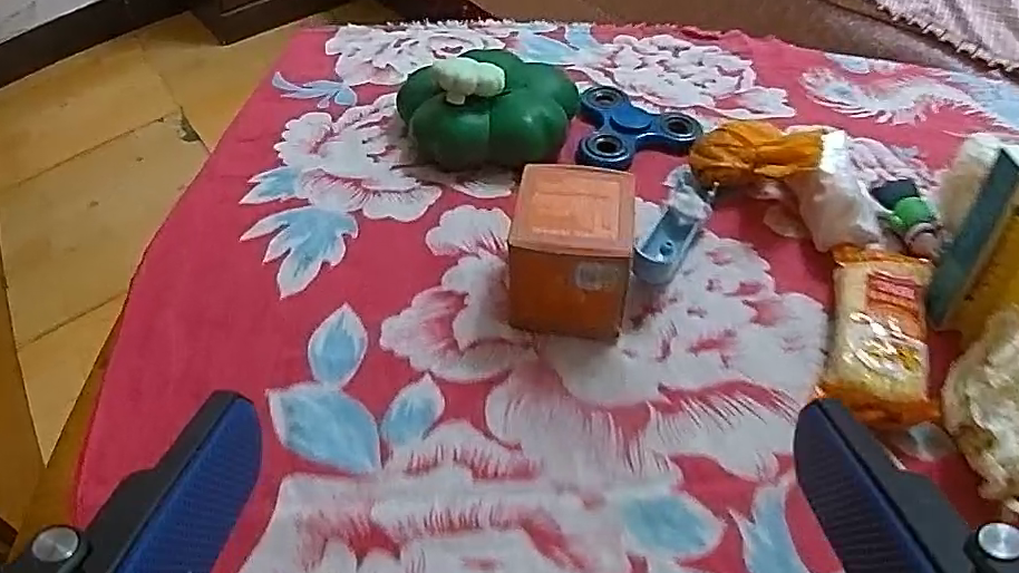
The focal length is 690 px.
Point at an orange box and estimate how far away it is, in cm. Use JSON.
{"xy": [573, 212], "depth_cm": 25.0}
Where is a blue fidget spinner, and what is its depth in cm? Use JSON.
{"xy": [623, 127], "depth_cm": 35.9}
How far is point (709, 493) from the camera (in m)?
0.211
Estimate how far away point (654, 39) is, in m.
0.458
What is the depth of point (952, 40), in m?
0.737
